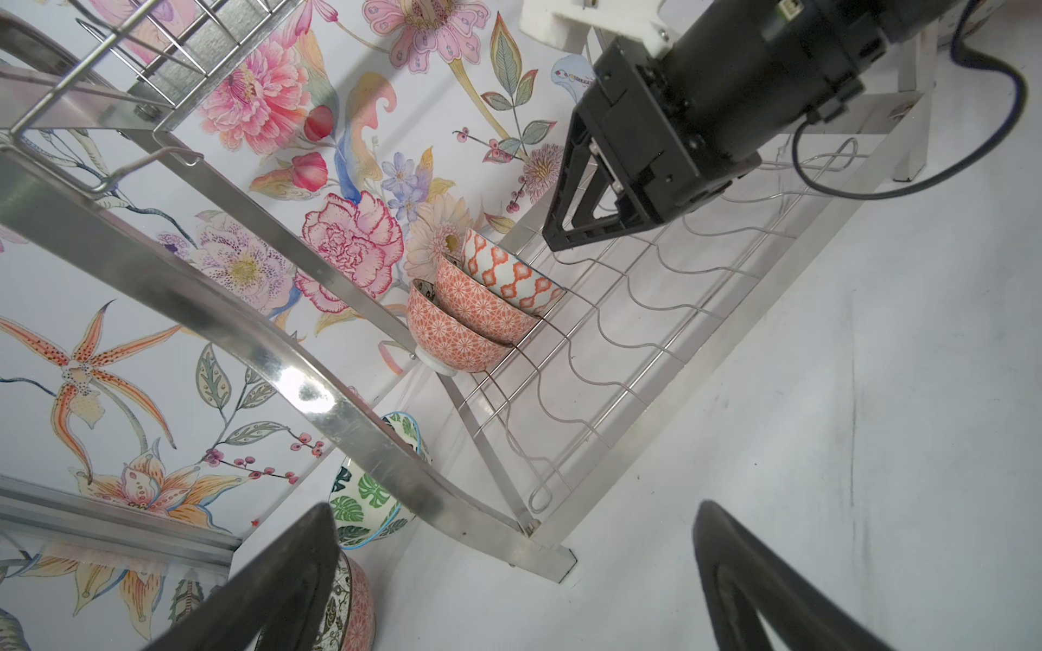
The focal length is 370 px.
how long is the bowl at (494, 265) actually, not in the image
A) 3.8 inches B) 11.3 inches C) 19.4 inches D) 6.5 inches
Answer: A) 3.8 inches
